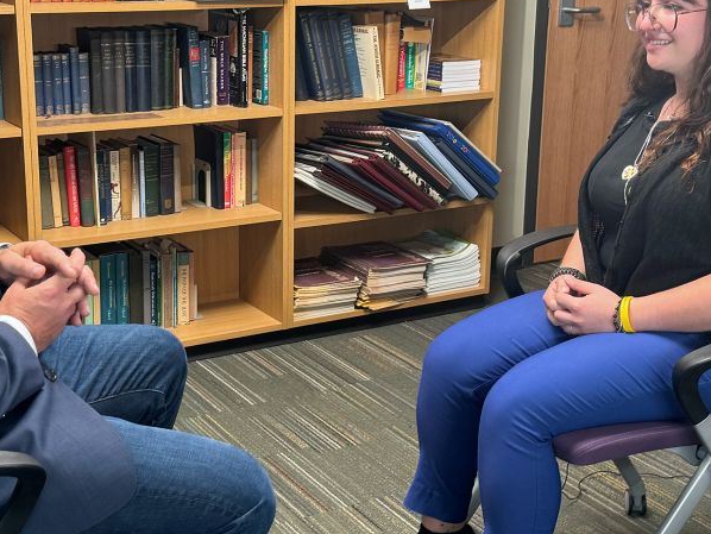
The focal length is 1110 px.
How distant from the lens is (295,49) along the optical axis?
132 inches

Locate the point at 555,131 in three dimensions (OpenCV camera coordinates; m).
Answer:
(0.76, -0.52, 4.27)

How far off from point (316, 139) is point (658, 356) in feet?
6.23

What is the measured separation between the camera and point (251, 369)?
3.32 meters

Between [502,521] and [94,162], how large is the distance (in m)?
1.76

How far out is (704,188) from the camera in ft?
6.42

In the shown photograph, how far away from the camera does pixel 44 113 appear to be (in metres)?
3.05

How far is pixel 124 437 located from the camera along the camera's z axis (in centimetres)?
157

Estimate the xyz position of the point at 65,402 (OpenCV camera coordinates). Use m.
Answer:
(-0.40, 0.19, 1.53)

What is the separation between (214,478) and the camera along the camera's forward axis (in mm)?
1572

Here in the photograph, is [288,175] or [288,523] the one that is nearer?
[288,523]

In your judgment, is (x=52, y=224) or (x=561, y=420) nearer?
(x=561, y=420)

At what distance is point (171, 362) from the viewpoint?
1920 mm

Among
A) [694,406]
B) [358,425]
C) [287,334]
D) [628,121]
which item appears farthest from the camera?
[287,334]

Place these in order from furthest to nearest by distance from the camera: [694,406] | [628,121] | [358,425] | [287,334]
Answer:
[287,334] → [358,425] → [628,121] → [694,406]

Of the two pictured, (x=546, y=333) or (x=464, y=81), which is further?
(x=464, y=81)

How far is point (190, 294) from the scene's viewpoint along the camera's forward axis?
3424 mm

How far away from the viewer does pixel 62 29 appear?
3.21m

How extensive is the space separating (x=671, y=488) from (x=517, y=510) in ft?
3.26

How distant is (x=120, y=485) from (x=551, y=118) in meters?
3.09

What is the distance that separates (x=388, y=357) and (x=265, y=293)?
17.7 inches

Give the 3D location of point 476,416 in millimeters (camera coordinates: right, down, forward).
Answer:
(221, 275, 2081)

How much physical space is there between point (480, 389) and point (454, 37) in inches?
80.9
